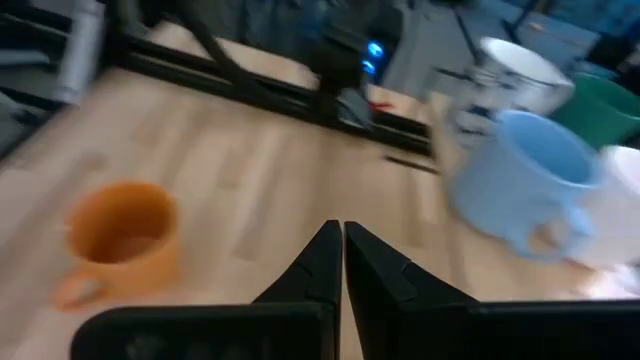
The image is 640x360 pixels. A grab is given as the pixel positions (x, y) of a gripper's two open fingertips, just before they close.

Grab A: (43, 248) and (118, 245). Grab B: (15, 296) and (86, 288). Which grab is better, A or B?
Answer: A

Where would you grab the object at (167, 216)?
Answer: [[64, 273], [179, 267]]

